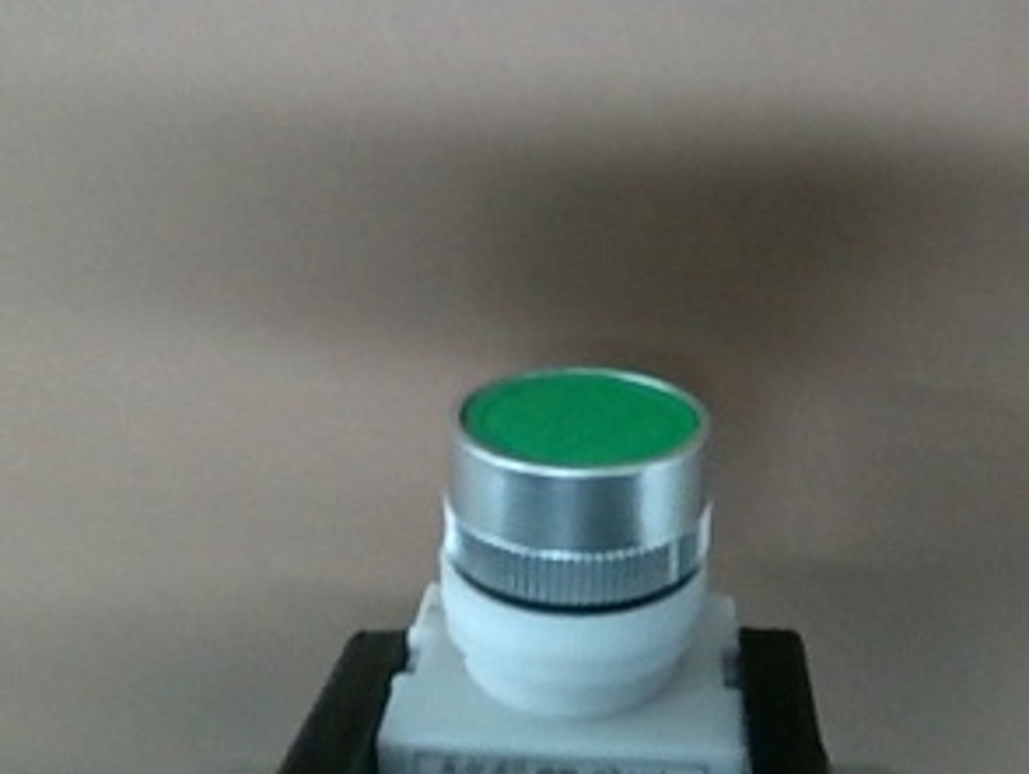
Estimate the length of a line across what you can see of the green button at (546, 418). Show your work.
Real size ≈ 2.5 cm
Edges: (460, 418), (701, 418)
Size in the image = 701 − 460 = 241 px
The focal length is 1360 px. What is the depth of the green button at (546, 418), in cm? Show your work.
Distance from the camera = focal length × real size ÷ size in the image = 1360 × 2.5 ÷ 241 = 14.1 cm
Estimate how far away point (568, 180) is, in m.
0.183
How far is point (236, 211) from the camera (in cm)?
18.3
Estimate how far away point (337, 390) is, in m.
0.189
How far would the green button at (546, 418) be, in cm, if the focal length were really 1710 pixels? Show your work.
Distance from the camera = focal length × real size ÷ size in the image = 1710 × 2.5 ÷ 241 = 17.7 cm
